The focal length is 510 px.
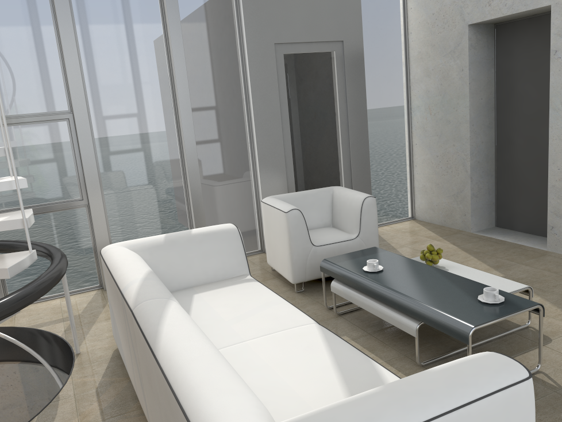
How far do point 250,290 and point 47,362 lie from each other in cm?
178

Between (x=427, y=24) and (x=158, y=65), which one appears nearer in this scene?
(x=158, y=65)

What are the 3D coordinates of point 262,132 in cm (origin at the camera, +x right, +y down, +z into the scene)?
(-18, -78, 510)

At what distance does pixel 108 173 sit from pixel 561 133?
3.95m

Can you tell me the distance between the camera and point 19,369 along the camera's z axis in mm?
4037

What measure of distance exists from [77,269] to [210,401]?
11.9 feet

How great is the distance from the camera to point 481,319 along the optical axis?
8.19 feet

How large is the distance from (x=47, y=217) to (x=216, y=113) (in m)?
1.82

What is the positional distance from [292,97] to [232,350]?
336cm

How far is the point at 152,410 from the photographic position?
214cm

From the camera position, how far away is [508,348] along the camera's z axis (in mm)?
2972

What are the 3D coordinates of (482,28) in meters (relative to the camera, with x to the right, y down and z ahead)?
(2.00, -1.81, 5.07)

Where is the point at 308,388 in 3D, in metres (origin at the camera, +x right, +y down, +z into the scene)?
(0.11, 0.71, 2.04)

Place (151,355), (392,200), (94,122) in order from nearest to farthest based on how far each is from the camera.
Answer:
(151,355) < (94,122) < (392,200)

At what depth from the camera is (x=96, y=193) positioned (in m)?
4.51

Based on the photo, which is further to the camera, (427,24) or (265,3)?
(427,24)

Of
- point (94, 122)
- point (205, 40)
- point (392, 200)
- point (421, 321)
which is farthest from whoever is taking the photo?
point (392, 200)

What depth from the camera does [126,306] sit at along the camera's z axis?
2389 mm

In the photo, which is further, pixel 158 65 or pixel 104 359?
pixel 158 65

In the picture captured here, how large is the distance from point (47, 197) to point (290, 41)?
2.72 metres

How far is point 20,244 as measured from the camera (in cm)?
374

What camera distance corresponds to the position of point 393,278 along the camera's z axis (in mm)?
3167

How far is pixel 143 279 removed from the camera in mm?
2562
